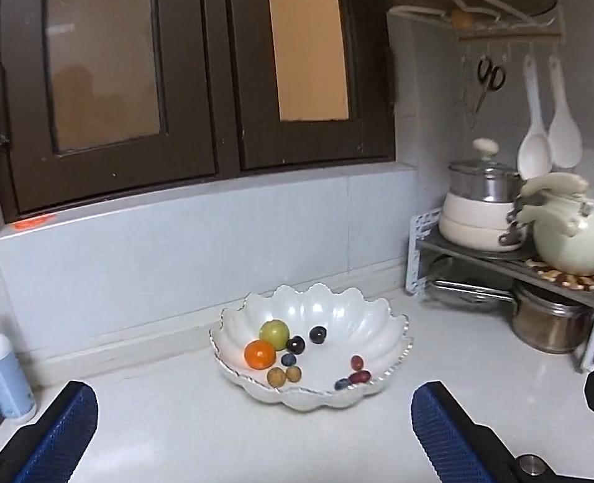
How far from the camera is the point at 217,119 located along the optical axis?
612 mm

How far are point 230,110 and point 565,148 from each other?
1.908 feet

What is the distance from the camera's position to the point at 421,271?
75.3cm

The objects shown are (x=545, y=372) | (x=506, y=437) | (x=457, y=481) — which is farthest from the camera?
(x=545, y=372)

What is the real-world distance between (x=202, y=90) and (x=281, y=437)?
1.755ft

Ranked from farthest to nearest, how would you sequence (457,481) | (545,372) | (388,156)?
1. (388,156)
2. (545,372)
3. (457,481)

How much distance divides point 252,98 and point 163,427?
538 mm

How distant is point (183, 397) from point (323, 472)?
23.0cm

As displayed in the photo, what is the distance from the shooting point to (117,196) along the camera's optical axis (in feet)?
1.840

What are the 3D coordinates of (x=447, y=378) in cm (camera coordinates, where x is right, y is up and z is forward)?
(22.6, -19.6, 50.8)

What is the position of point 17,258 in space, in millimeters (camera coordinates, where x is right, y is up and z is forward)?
(-398, -16, 441)

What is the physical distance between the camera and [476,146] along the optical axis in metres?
0.628

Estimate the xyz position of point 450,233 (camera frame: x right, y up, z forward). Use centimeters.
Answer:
(28.3, 1.9, 66.5)

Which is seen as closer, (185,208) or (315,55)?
(185,208)

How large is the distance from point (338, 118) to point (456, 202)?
0.285 metres

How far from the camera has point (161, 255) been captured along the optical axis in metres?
0.554

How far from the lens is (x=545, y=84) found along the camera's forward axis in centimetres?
52.2

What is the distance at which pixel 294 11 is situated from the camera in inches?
25.19

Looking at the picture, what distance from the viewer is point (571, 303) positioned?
19.61 inches

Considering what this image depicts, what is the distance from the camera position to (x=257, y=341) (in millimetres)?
544

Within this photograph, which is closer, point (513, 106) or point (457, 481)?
point (457, 481)

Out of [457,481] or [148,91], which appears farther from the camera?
[148,91]

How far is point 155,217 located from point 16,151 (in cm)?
25.4
